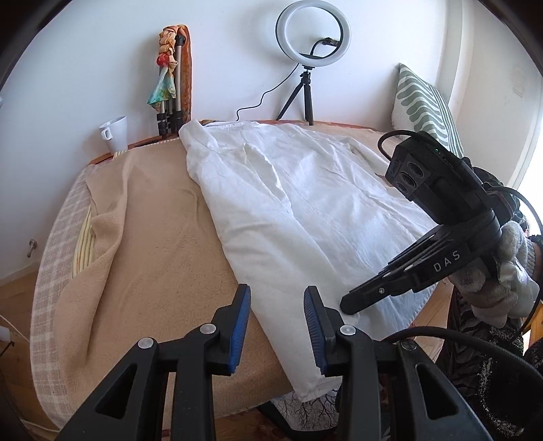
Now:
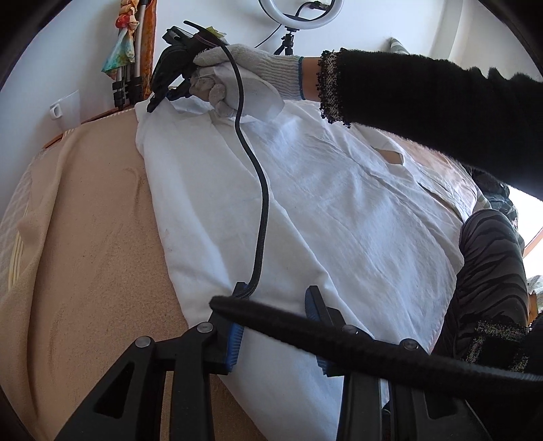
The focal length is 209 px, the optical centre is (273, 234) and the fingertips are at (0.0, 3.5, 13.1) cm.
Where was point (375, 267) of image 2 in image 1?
[361, 259]
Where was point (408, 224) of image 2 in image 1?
[395, 232]
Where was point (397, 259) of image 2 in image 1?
[380, 255]
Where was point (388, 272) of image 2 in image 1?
[371, 264]
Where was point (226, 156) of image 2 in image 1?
[258, 184]
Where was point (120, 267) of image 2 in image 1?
[189, 255]
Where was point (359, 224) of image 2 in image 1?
[352, 231]
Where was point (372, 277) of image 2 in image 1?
[358, 265]
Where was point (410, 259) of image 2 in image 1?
[392, 255]
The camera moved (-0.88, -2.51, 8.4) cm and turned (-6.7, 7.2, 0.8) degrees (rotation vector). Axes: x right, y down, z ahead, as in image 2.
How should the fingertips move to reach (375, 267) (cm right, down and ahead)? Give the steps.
In image 1: (361, 259)
Lens distortion: small
Corrected for the turn = (361, 259) rotated by (6.7, -7.2, -0.8) degrees = (331, 233)
Parallax in x = 331 - 375 = -44 px
Pixels from centre = 331 - 273 = 58 px
Depth = (focal length × move right - pixels from centre × move ahead) / parallax = (209 × (-0.88) - 58 × 8.4) / (-44) = (-183.92 - 487.2) / (-44) = -671.12 / (-44) = 15.3 cm
Right of the camera ≈ 8.2 cm
Down from the camera ≈ 2.6 cm
From the fingertips = (right, down, depth) - fingertips = (8.2, 2.6, 15.3) - (0.0, 3.5, 13.1) = (8.2, -0.9, 2.2) cm
Between the fingers? no
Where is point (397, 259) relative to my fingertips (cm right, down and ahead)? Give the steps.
In image 1: (380, 255)
Lens distortion: significant, but it mostly cancels in the depth
Corrected for the turn = (380, 255) rotated by (6.7, -7.2, -0.8) degrees = (348, 229)
Parallax in x = 348 - 397 = -49 px
Pixels from centre = 348 - 273 = 75 px
Depth = (focal length × move right - pixels from centre × move ahead) / parallax = (209 × (-0.88) - 75 × 8.4) / (-49) = (-183.92 - 630) / (-49) = -813.92 / (-49) = 16.6 cm
Right of the camera ≈ 11.2 cm
Down from the camera ≈ 2.2 cm
From the fingertips = (right, down, depth) - fingertips = (11.2, 2.2, 16.6) - (0.0, 3.5, 13.1) = (11.2, -1.3, 3.5) cm
Between the fingers? no
